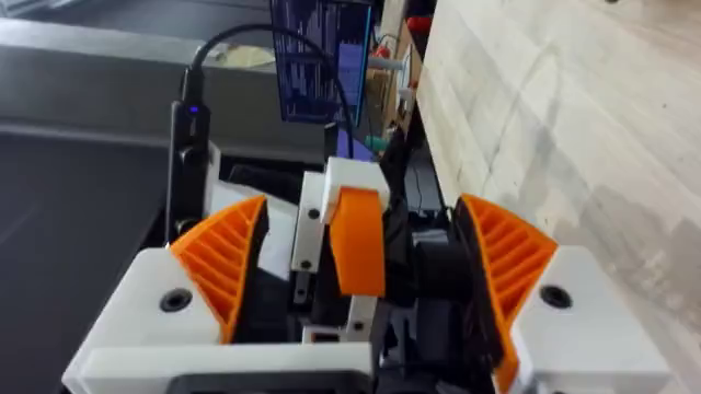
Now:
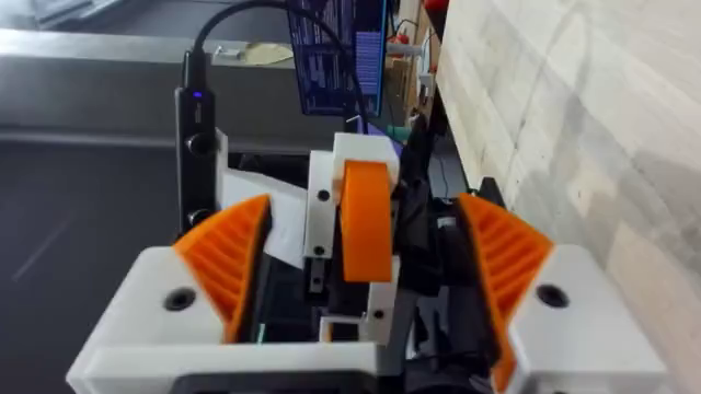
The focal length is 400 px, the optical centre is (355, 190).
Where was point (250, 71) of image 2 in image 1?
[230, 74]
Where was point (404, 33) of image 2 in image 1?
[386, 46]
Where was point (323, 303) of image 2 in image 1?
[306, 314]
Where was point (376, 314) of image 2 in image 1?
[356, 325]
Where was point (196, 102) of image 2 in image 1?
[192, 116]
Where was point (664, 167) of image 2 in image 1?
[619, 204]
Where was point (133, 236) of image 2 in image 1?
[99, 236]
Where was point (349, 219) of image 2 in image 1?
[343, 238]
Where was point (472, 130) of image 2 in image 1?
[450, 150]
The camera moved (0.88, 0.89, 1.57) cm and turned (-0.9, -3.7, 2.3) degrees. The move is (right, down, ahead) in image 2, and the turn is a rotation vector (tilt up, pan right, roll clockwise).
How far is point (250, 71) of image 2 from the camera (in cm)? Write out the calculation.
In image 1: (230, 74)
Lens distortion: small
Without the rotation = (230, 74) rotated by (0.9, 3.7, -2.3) degrees = (253, 74)
Disparity in x = 253 - 250 = 3 px, too small to triangulate
Estimated depth ≈ 244.7 cm
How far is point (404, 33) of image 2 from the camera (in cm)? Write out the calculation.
In image 1: (386, 46)
Lens distortion: small
Without the rotation = (386, 46) rotated by (0.9, 3.7, -2.3) degrees = (406, 36)
Disparity in y = 36 - 33 = 3 px, too small to triangulate
Estimated depth ≈ 175.7 cm
